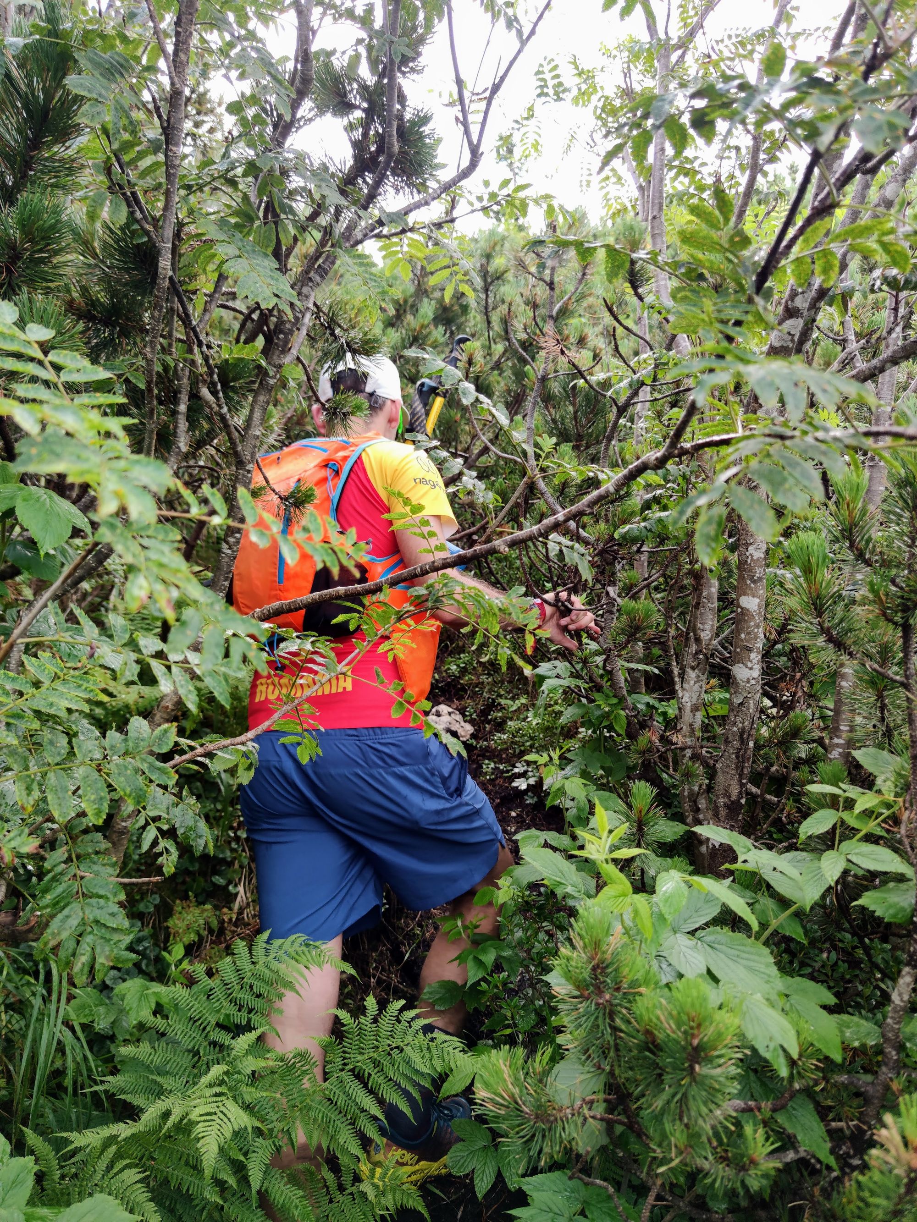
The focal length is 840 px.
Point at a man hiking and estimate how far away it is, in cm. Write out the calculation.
Pixel: (368, 748)
Edges: (362, 363), (399, 1145)
Size in pixels = √((399 − 362)² + (1145 − 363)²) = 783 px
True size ≈ 172.2 cm
Depth = focal length × true size / size in pixels = 840 × 172.2 / 783 = 184.7 cm
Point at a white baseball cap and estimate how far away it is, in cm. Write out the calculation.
Pixel: (373, 373)
Edges: (319, 378), (398, 377)
Size in pixels = √((398 − 319)² + (378 − 377)²) = 79 px
True size ≈ 19.1 cm
Depth = focal length × true size / size in pixels = 840 × 19.1 / 79 = 203.1 cm
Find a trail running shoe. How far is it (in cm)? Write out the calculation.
Pixel: (421, 1150)
Edges: (363, 1178), (470, 1111)
Size in pixels = √((470 − 363)² + (1178 − 1111)²) = 126 px
True size ≈ 28.3 cm
Depth = focal length × true size / size in pixels = 840 × 28.3 / 126 = 188.7 cm
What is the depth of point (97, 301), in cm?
167.2
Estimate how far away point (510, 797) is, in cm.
274.0
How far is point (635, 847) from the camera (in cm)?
146.3
